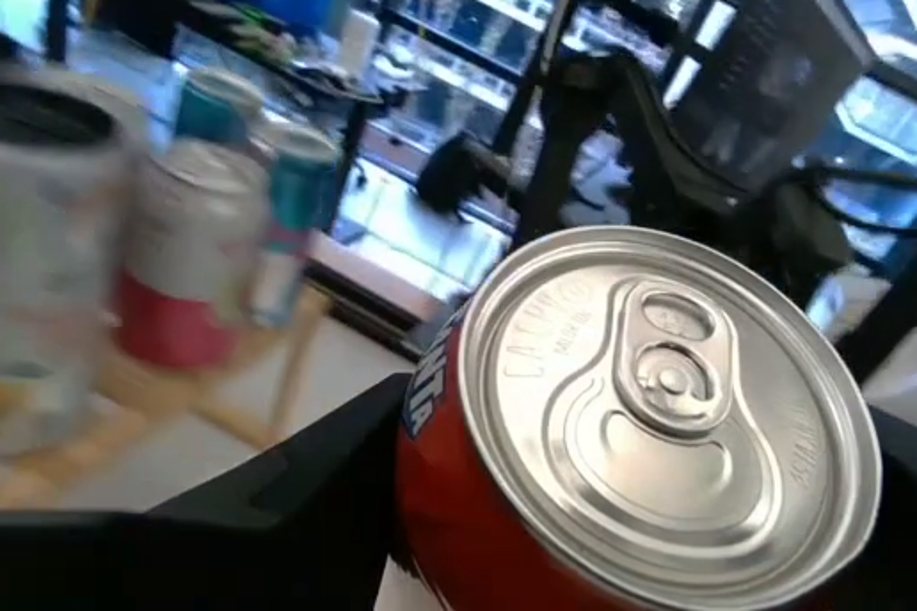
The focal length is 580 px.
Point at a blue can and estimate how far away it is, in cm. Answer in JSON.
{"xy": [223, 98], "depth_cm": 35.9}
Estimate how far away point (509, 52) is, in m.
3.176
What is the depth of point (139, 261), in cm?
29.3
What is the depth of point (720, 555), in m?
0.064
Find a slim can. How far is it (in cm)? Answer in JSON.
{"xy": [198, 222], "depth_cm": 28.6}
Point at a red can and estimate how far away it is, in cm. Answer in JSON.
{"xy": [640, 453], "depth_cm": 6.9}
